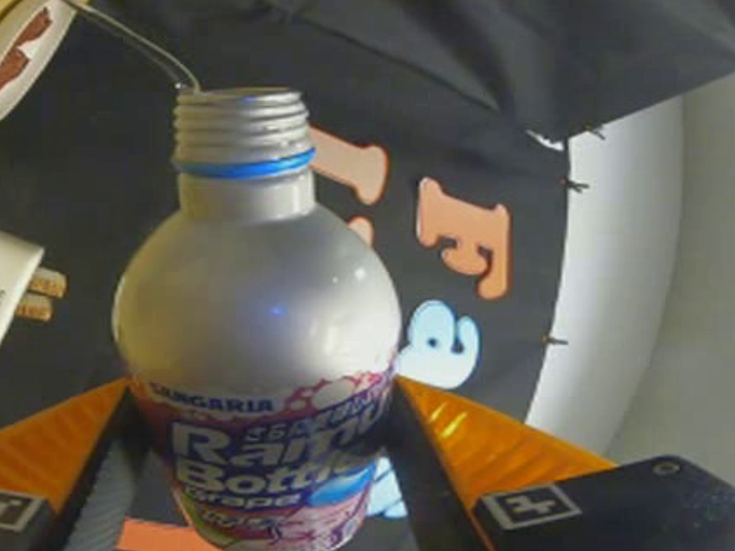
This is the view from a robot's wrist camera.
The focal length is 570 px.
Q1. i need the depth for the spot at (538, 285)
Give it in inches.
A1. About 50.8 inches.

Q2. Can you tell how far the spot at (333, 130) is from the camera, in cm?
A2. 103.3 centimetres, roughly.

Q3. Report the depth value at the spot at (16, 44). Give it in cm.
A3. Maybe 43.7 centimetres.

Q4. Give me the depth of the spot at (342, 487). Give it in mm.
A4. Depth: 135 millimetres.

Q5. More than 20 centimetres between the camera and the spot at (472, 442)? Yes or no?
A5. No

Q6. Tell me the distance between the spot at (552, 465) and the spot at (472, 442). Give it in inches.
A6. 0.7 inches or so.

